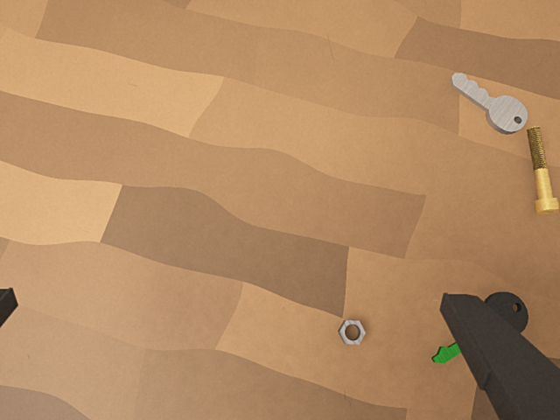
lateral offset of pixel (198, 187) from the gripper fingers, in cm? Number only. Positive means right.

-2.4

Determine if the end effector, advanced 9 cm along its pointing direction, would still be short of the nut near (360, 332).

no

Ignoring left-right and up-down, how far ahead of the fingers along the gripper's pointing direction is the key near (493, 107), in cm? Number only.

12.5

What planar nudge makes the fingers point straight at the key near (504, 309), in cm? Number only. Use signs: + is right and up.

[11.1, -5.6]

how far is the hand from the bolt near (541, 174) at the finger tips
(in cm) Number only.

16.8

Forward gap along the gripper's axis between gripper tips and the key near (504, 309), in cm? Number only.

6.1

How far forward until the jaws are level with pixel (222, 342), in cm? Number only.

5.0

Sideways move to line up with the key near (493, 107), please. (in cm) Number only. Count right as positive.

11.9

